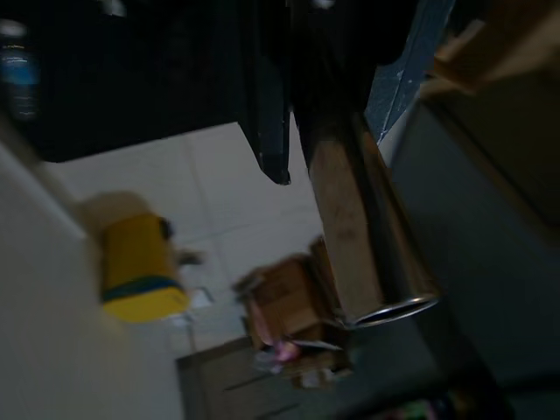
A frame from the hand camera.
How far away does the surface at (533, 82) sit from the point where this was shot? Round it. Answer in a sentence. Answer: The z-distance from the camera to the surface at (533, 82) is 36 inches.
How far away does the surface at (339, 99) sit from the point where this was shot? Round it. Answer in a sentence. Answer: The z-distance from the camera to the surface at (339, 99) is 3 inches.
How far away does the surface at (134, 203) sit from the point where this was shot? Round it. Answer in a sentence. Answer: The z-distance from the camera to the surface at (134, 203) is 35 inches.
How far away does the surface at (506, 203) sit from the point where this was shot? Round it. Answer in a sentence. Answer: The z-distance from the camera to the surface at (506, 203) is 29 inches.
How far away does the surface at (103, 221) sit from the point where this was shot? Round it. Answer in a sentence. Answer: The z-distance from the camera to the surface at (103, 221) is 35 inches.
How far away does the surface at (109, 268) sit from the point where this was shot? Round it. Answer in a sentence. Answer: The z-distance from the camera to the surface at (109, 268) is 34 inches.
